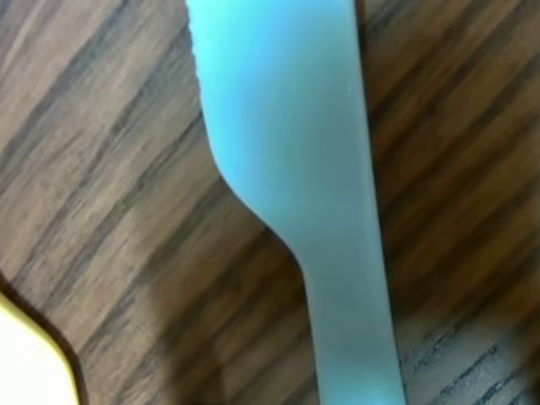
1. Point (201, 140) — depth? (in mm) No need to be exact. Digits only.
85
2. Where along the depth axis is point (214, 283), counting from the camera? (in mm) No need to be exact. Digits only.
93
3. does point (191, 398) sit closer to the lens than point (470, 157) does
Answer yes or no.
No.
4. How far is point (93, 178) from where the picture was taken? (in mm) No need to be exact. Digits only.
92
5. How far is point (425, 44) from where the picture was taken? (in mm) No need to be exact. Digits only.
73
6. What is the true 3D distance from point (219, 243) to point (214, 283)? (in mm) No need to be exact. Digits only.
7
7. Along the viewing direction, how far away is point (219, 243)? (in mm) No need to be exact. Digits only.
90
